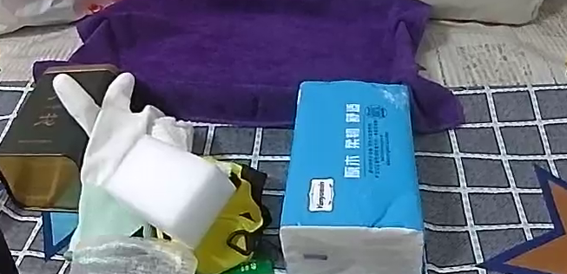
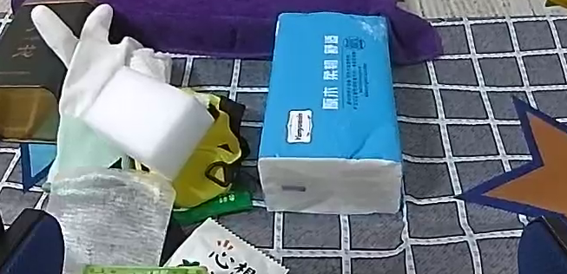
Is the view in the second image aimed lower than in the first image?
yes
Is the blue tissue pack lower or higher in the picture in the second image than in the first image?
higher
